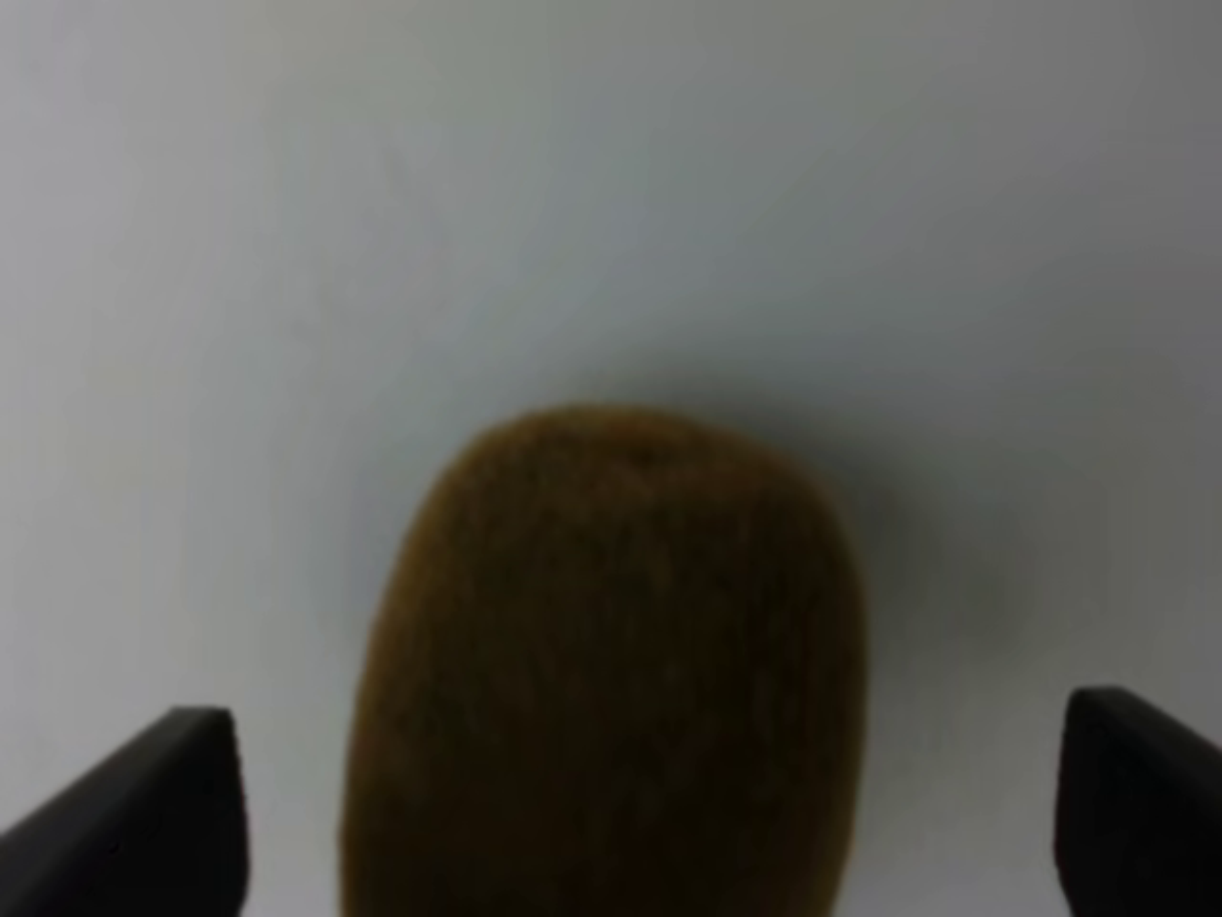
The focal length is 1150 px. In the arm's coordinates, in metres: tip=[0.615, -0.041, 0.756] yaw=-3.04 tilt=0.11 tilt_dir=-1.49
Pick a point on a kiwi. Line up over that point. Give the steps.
Kiwi: pixel (608, 669)
Going straight down, the gripper lands at: (651, 761)
Gap right in the picture ≈ -0.004 m
Gap up in the picture ≈ 0.010 m
Picture right, in the arm's axes = (cos(yaw), sin(yaw)) = (cos(-3.04), sin(-3.04)) = (-0.995, -0.101)
Picture up, in the arm's axes = (-sin(yaw), cos(yaw)) = (0.101, -0.995)
Move = gap right × picture right + gap up × picture up = -0.004 × (-0.995, -0.101) + 0.010 × (0.101, -0.995) = (0.005, -0.010) m
Goal = tip + move = (0.615, -0.041) + (0.005, -0.010) = (0.620, -0.051) m
Distance to move = √(0.005² + (-0.010)²) = 0.011 m
Lined up before moving (within 0.02 m)? 0.011 < 0.02, so yes
